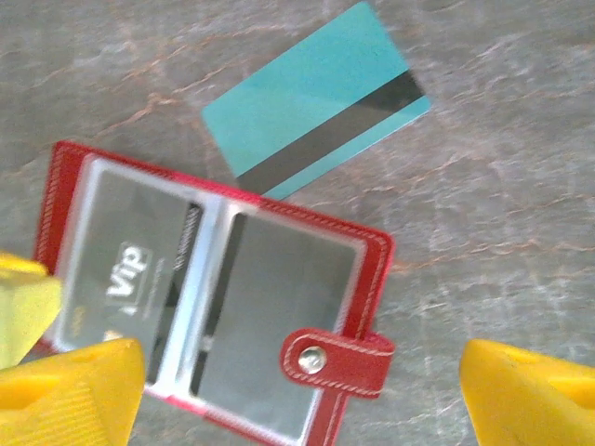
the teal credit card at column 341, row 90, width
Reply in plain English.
Measured across, the teal credit card at column 341, row 90 comes to 2.1 inches.

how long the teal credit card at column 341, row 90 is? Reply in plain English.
Taking its longest dimension, the teal credit card at column 341, row 90 measures about 3.3 inches.

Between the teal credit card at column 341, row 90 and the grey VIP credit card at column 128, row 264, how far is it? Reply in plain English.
A straight line from the grey VIP credit card at column 128, row 264 to the teal credit card at column 341, row 90 would be 4.7 inches long.

